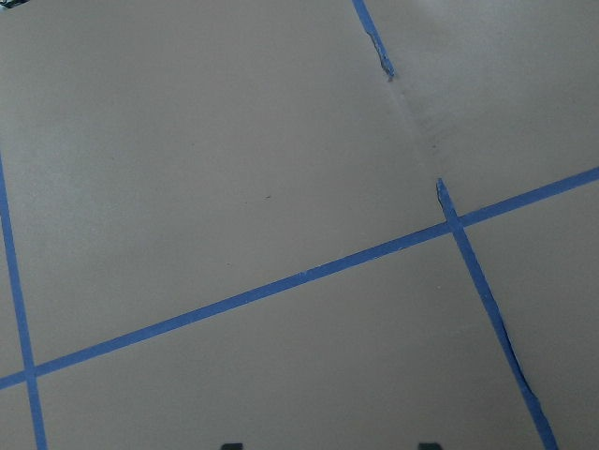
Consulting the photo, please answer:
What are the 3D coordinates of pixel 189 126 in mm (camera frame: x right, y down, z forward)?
(-108, -100, 428)

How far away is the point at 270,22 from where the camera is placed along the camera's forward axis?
43.6 centimetres

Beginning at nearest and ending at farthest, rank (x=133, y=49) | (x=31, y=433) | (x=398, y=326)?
(x=398, y=326)
(x=31, y=433)
(x=133, y=49)

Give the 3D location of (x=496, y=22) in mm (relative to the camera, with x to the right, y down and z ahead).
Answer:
(180, -189, 399)

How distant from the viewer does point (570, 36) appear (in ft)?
1.263

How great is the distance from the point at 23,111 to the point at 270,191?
0.290 metres

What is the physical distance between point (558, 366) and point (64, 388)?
0.420 metres

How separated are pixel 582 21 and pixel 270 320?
1.260ft

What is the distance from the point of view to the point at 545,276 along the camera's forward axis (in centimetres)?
34.9

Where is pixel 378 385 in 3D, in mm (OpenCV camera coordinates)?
(64, 128, 353)

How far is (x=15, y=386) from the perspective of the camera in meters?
0.402

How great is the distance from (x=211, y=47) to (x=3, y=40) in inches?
9.89

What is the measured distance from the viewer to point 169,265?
0.402 meters

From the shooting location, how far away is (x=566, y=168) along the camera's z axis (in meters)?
0.363

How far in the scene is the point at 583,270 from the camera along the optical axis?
0.345 metres

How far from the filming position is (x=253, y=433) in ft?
1.187

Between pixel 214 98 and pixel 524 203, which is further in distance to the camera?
pixel 214 98

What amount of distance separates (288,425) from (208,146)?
0.855 feet

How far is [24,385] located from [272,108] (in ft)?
1.138

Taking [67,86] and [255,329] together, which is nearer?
[255,329]

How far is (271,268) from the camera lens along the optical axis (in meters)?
0.386

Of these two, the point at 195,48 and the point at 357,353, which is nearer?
the point at 357,353

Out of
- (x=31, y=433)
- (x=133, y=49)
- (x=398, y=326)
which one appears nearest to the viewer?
(x=398, y=326)
